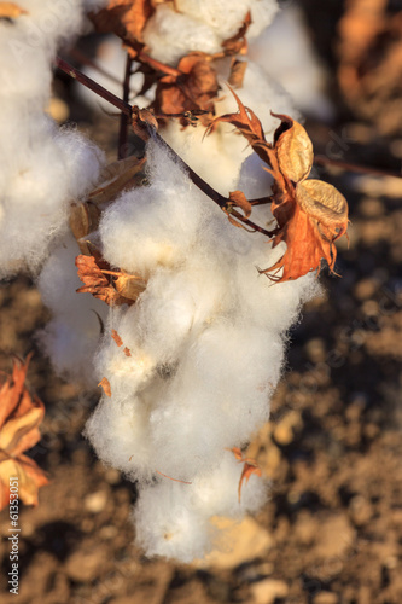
the spot at (215, 216) to the thin twig @ (164, 144) dist ... 27 mm.
depth reading for the seed pod @ (293, 150) ... 206 mm.
the thin twig @ (164, 144) depth value ... 206 mm.
d(the white cotton fiber @ (188, 355), the seed pod @ (293, 150)) ... 68 mm.
depth to the white cotton fiber @ (188, 355) ... 218 mm.
depth to the spot at (213, 273) ... 213 mm.
the spot at (3, 0) distance from lens ... 243 mm.
the spot at (215, 216) distance from viewpoint ... 217 mm.
